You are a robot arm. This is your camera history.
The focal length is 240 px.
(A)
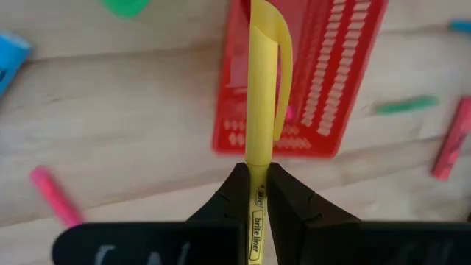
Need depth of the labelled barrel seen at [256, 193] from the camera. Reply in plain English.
The distance from the camera to the labelled barrel seen at [256, 193] is 96 mm.
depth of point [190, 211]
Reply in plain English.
The distance between the lens and point [190, 211] is 260 mm.
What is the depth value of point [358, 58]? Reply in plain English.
Point [358, 58] appears at a camera distance of 188 mm.
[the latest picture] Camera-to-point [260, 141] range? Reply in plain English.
The depth of point [260, 141] is 91 mm.
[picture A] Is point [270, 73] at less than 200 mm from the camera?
yes
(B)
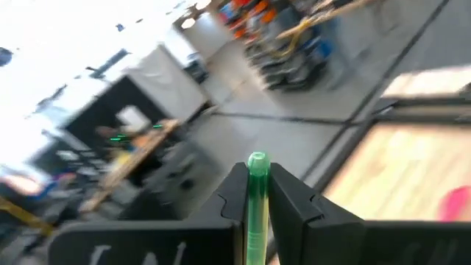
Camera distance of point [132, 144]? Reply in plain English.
The depth at point [132, 144] is 2951 mm.
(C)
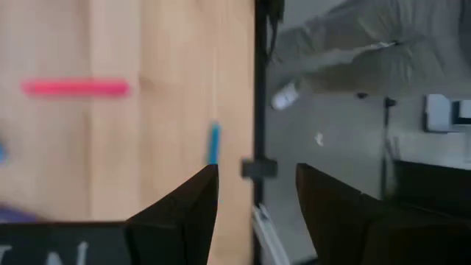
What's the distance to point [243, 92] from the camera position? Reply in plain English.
The camera sees point [243, 92] at a depth of 325 mm.
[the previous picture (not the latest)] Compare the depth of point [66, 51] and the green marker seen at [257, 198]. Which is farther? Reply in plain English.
Of point [66, 51] and the green marker seen at [257, 198], the more distant from the viewpoint is point [66, 51].
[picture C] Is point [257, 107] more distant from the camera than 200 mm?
yes
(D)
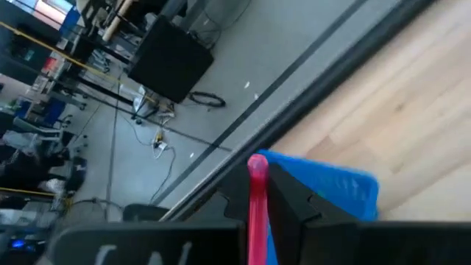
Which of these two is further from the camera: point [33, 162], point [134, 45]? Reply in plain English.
Out of point [33, 162] and point [134, 45], the one further from the camera is point [33, 162].
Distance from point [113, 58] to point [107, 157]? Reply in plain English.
A string stretched from point [107, 157] to point [113, 58] would measure 1540 mm.
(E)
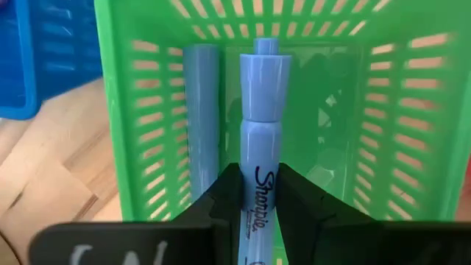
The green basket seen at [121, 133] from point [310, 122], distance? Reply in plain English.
In the real scene, the green basket seen at [121, 133] and point [310, 122] are separated by 92 mm, point to point.
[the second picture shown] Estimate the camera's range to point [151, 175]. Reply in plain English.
Looking through the camera, point [151, 175] is about 3072 mm away.
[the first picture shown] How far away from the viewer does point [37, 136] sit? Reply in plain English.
The distance from the camera to point [37, 136] is 193 mm.
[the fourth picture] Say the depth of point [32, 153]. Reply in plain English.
Relative to the camera, point [32, 153] sits at a depth of 3991 mm.
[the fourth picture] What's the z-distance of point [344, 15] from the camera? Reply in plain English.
The camera sees point [344, 15] at a depth of 1449 mm.
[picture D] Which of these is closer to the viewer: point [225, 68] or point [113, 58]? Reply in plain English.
When point [225, 68] and point [113, 58] are compared by distance to the camera, the closer is point [225, 68].
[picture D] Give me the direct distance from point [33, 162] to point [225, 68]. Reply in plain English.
The direct distance between point [33, 162] and point [225, 68] works out to 3920 mm.
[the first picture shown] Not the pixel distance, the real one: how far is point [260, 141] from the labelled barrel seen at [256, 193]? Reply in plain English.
Measured point to point, point [260, 141] and the labelled barrel seen at [256, 193] are 22 mm apart.
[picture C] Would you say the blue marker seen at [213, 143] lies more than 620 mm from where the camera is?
no
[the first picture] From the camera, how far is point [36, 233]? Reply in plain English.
Judging by eye, point [36, 233] is 223 mm from the camera.
